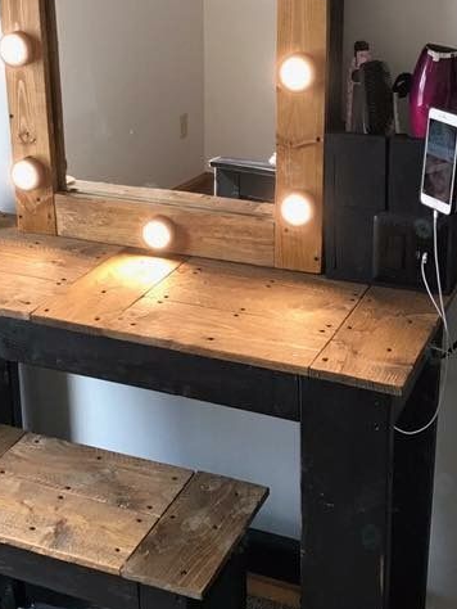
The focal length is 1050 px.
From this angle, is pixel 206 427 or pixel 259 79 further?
pixel 206 427

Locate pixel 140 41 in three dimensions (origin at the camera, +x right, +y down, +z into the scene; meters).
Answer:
(-0.15, -0.44, 1.72)

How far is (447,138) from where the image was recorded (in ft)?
4.68

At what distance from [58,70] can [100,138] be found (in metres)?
0.14

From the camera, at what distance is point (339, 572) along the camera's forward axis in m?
1.50

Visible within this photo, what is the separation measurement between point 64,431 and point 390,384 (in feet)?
3.41

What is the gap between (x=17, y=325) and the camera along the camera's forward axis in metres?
1.61

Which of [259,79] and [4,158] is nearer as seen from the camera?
[259,79]

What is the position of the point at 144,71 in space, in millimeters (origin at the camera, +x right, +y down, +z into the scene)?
(-142, -392, 1736)

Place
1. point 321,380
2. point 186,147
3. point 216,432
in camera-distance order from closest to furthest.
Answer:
point 321,380 → point 186,147 → point 216,432

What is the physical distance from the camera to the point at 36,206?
6.10ft

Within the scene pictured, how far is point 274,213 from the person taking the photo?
1683 mm

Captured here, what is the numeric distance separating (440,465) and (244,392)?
22.9 inches

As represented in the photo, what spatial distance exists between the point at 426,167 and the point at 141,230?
0.53m

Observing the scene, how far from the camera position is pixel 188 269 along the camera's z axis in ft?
5.66

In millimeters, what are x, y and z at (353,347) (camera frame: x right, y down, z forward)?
(172, 58, 1444)

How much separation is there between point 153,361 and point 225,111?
44cm

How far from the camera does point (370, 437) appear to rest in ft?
4.60

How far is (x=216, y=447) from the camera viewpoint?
207cm

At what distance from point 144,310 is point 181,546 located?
0.34 metres

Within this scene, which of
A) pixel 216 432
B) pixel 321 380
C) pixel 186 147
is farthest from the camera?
pixel 216 432

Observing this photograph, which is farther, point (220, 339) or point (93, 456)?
point (93, 456)

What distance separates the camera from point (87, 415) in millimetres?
2173
